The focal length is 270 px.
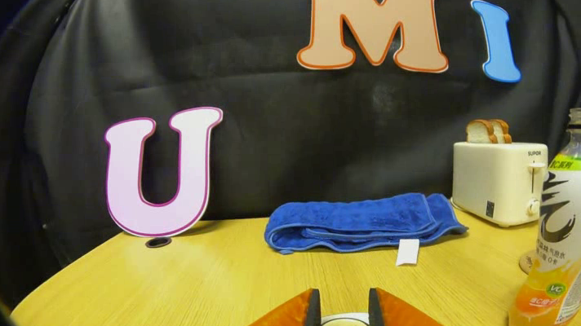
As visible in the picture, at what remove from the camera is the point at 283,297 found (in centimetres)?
24.4

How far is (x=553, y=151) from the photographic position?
1.423 ft

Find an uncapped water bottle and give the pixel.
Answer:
[570,238]

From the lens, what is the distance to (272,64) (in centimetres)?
50.3

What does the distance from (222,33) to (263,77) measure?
0.157 meters

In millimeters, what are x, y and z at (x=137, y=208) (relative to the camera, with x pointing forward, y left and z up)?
(481, 331, -100)

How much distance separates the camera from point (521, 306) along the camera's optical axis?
0.325ft

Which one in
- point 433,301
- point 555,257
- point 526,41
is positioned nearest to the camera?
point 555,257

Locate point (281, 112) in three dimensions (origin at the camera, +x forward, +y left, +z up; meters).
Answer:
(0.523, 0.021, 0.115)

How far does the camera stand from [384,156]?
1.726 ft

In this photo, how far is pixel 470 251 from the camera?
0.911 feet

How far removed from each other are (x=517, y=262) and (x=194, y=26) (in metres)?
0.766

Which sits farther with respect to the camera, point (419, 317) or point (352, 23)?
point (352, 23)

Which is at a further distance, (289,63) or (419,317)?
(289,63)

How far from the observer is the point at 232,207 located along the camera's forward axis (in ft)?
1.844

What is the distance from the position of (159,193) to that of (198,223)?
122mm

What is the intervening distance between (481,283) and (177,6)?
2.658ft

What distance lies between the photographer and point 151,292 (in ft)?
0.829
